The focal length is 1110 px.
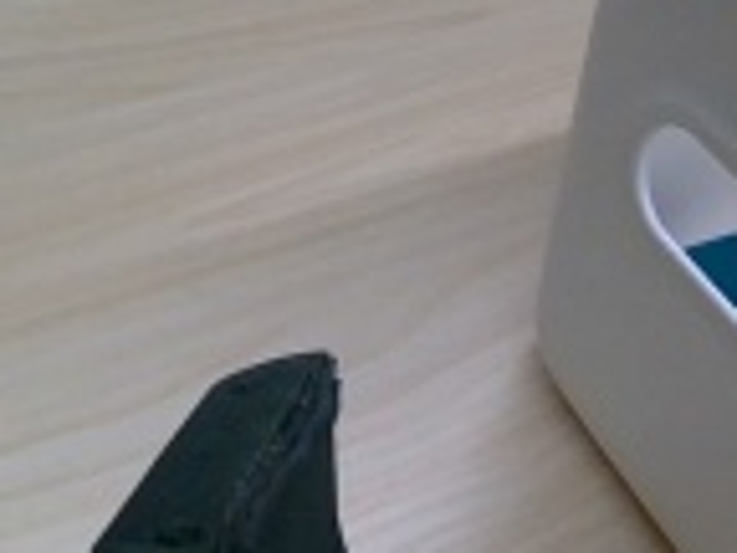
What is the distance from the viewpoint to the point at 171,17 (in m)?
0.41

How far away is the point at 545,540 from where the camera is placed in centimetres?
26.9

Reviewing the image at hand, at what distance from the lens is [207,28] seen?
404 millimetres

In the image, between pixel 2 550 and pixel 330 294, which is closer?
pixel 2 550

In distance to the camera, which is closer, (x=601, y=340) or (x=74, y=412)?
(x=601, y=340)

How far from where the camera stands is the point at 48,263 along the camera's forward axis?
1.066 ft

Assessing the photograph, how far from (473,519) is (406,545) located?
1.8 centimetres

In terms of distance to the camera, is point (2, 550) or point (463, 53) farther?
point (463, 53)

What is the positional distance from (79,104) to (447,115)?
11.7cm

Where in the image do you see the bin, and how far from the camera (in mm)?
(708, 468), 229 mm

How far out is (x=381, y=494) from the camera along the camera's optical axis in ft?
0.91

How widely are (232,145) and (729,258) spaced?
15.8 cm

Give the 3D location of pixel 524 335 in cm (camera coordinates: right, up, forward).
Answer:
(4.5, -1.7, 31.6)

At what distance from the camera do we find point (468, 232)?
0.34 m

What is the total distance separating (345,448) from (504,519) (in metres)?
0.04

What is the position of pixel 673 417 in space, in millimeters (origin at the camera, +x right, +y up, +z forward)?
(67, -31, 236)

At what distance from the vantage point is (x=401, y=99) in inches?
15.13

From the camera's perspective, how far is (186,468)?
85 millimetres
